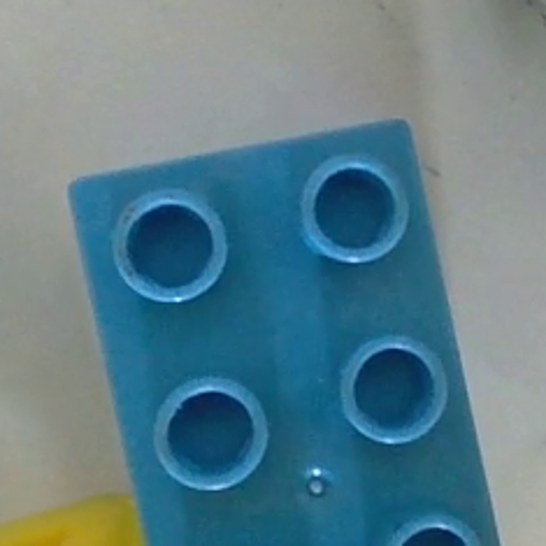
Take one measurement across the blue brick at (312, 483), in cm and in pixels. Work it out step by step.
Real size ≈ 3.0 cm
Edge pixels: (144, 520), (478, 448)
Size in the image = sqrt((478 - 144)^2 + (520 - 448)^2) = 342 px
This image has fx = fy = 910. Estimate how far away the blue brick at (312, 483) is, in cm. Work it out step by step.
Distance = focal length * real size / size in the image = 910 * 3.0 / 342 = 8.0 cm
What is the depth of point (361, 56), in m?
0.104
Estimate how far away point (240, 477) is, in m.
0.076
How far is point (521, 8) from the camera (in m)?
0.108
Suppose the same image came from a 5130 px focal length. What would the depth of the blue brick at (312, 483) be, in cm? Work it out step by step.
Distance = focal length * real size / size in the image = 5130 * 3.0 / 342 = 45.0 cm
